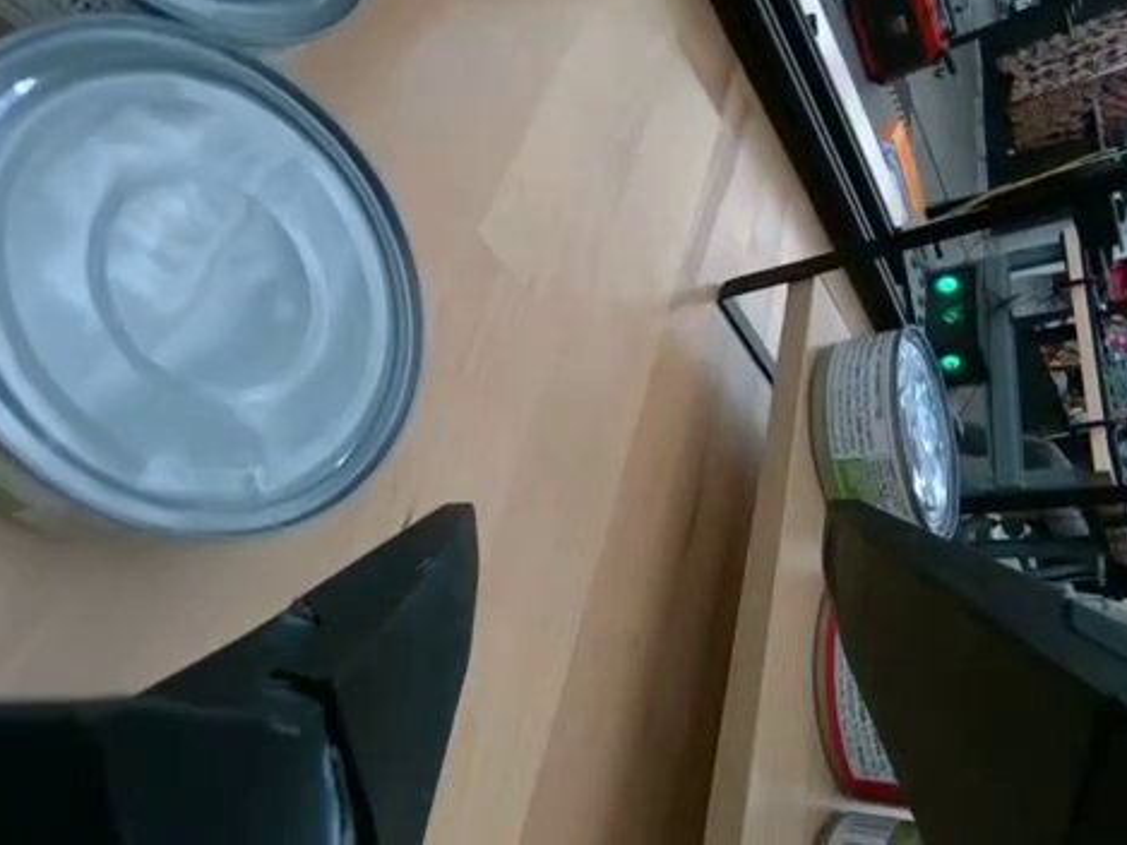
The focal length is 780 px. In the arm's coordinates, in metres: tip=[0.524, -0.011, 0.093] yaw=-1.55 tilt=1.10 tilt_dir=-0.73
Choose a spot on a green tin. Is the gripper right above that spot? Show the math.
Green tin: at (138, 284)
Where the gripper would land: (268, 587)
Offset right in the image ≈ -0.048 m
Offset up in the image ≈ 0.039 m
Image right, in the arm's axes = (cos(yaw), sin(yaw)) = (cos(-1.55), sin(-1.55)) = (0.021, -1.000)
Image up, in the arm's axes = (-sin(yaw), cos(yaw)) = (1.000, 0.021)
Move = offset right × image right + offset up × image up = -0.048 × (0.021, -1.000) + 0.039 × (1.000, 0.021) = (0.038, 0.049) m
Goal = tip + move = (0.524, -0.011) + (0.038, 0.049) = (0.562, 0.038) m
Length of the move = √(0.038² + 0.049²) = 0.062 m
Lined up (within 0.02 m)? 0.062 ≥ 0.02, so no
